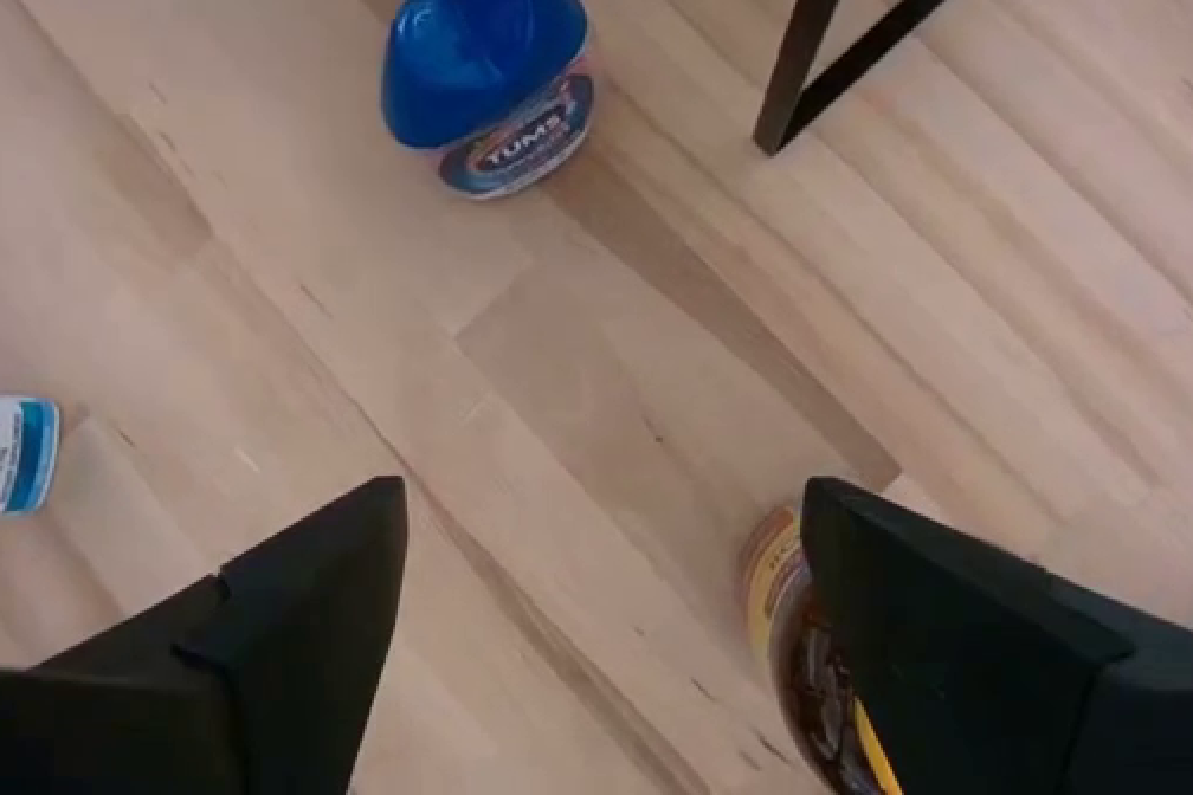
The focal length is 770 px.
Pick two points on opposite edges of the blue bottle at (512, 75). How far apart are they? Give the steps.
Physical span ≈ 6.5 cm
Endpoints: (383, 91), (586, 67)
Span in the image = sqrt((586 - 383)^2 + (91 - 67)^2) = 204 px
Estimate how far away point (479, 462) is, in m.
0.30
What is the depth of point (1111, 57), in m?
0.28
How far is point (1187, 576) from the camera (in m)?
0.27
